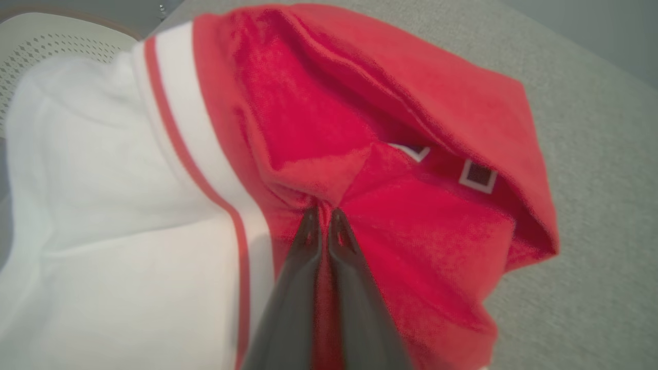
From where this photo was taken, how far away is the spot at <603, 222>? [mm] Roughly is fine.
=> roughly 135 mm
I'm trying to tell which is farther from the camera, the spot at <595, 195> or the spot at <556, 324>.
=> the spot at <595, 195>
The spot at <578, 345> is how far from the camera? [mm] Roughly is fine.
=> roughly 110 mm
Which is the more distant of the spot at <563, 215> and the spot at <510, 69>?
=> the spot at <510, 69>
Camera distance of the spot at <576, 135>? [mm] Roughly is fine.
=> roughly 157 mm
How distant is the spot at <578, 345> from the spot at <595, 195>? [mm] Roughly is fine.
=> roughly 85 mm
